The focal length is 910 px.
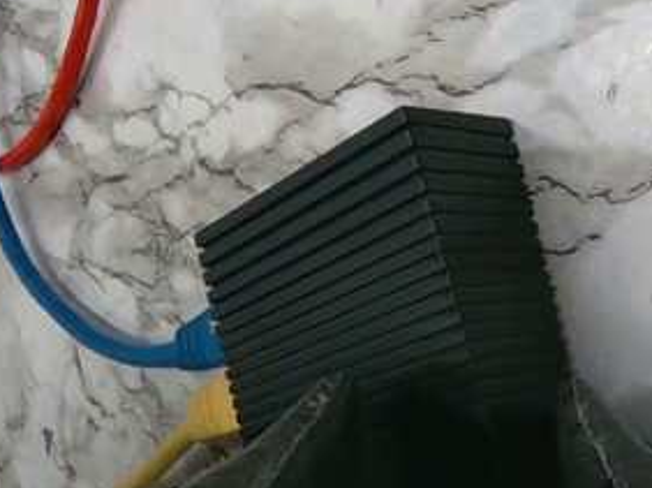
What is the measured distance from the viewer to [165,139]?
257mm

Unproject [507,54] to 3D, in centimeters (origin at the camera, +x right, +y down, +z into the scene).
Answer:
(3.4, -3.5, 16.8)

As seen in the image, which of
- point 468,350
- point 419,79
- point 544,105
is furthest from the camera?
point 419,79

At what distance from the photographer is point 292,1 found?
8.51 inches

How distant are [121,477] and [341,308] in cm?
14.3

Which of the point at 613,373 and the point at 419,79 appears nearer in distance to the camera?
the point at 613,373

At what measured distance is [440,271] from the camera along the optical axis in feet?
0.47

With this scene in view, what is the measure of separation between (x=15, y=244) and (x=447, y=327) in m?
0.21

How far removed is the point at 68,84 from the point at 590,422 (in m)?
0.22

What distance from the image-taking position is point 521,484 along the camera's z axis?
136mm

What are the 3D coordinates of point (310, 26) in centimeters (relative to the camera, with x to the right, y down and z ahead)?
(-0.3, -4.9, 21.1)

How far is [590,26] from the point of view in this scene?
15.4 centimetres

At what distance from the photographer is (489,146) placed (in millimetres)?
158

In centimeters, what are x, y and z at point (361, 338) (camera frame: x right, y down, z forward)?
(0.6, 1.6, 15.6)

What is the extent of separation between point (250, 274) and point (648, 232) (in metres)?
0.08

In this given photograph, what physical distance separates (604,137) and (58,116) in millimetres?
196

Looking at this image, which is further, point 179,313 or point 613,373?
point 179,313

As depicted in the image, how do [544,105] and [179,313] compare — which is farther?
[179,313]

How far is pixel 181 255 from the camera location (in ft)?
0.82

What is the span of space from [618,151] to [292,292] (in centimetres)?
6.4

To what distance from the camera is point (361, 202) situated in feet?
0.51

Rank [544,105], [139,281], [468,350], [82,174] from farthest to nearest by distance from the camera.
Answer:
[82,174]
[139,281]
[544,105]
[468,350]

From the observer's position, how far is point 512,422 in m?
0.14
